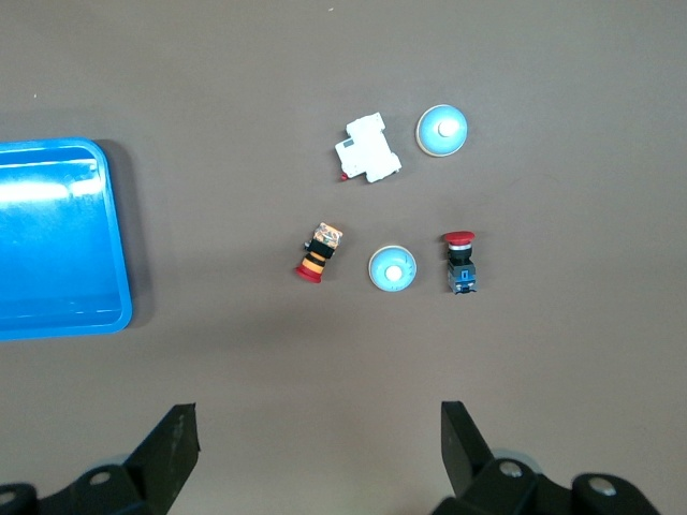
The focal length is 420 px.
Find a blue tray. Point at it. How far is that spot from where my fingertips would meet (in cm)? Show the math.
Where the fingertips would meet: at (318, 410), depth ≈ 16.4 cm
Blue tray: at (62, 270), depth ≈ 58.6 cm
Forward = object depth - fingertip depth = 58.6 - 16.4 = 42.2 cm
Right of the fingertips ≈ -39.2 cm
Down from the fingertips ≈ -4.3 cm
Distance = √(forward² + right² + down²) = √(42.2² + (-39.2)² + (-4.3)²) = 57.8 cm
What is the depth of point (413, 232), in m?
0.566
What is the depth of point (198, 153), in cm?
55.4
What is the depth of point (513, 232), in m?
0.563
